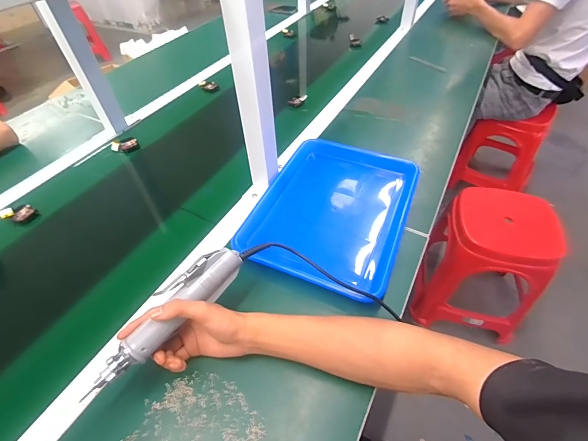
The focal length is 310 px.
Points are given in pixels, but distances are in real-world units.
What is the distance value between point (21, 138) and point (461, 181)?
1.746 metres

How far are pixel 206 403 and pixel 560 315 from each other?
205.9cm

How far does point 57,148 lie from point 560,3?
1645 millimetres

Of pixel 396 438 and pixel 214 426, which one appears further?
pixel 396 438

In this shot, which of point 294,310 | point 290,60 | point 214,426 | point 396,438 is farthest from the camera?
point 290,60

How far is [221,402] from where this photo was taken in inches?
14.72

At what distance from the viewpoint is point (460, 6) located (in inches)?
48.49

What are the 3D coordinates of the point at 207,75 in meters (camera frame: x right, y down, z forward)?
(-0.254, -0.424, 0.916)

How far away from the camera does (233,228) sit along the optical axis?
1.900 ft

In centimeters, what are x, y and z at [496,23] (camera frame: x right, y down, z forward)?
(73.6, -71.9, 113.8)

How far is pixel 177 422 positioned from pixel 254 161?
41.0 cm

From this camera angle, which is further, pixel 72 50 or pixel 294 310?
pixel 72 50

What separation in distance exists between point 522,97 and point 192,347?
5.191ft

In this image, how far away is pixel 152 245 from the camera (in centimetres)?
94.8

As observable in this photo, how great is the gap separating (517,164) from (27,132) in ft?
6.539

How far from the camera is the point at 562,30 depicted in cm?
116.8

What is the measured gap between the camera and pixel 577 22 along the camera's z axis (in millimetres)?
1118

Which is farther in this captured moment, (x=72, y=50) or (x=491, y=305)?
(x=491, y=305)

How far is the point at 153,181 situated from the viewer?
0.897 meters

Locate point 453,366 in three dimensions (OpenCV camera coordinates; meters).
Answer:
(0.165, 0.151, 0.323)

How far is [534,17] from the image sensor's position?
103.4cm

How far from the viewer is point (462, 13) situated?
126.4cm

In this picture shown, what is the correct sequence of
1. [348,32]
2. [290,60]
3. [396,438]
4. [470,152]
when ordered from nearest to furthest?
[396,438] < [470,152] < [290,60] < [348,32]
